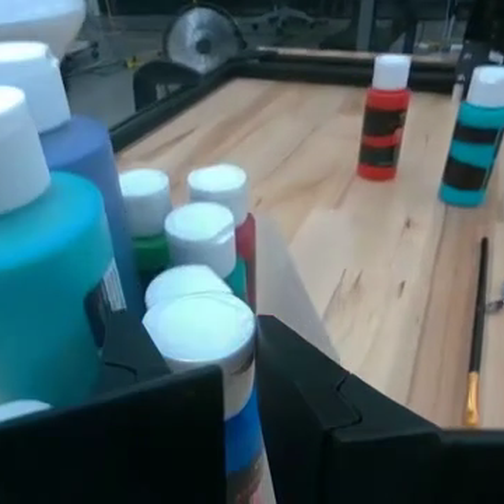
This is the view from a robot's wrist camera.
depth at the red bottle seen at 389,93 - 14.0 inches
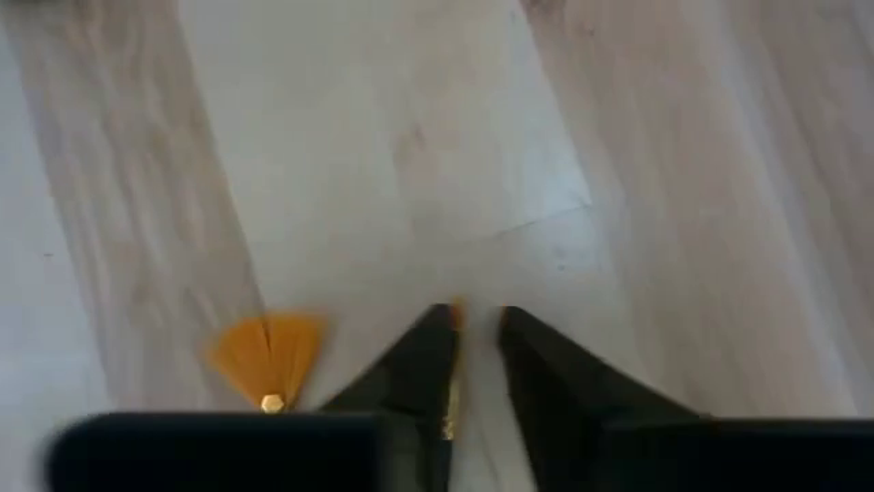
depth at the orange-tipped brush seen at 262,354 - 3.5 inches
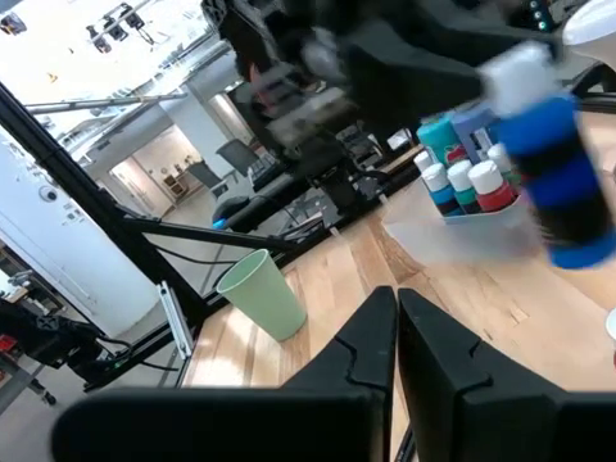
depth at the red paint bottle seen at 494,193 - 15.4 inches
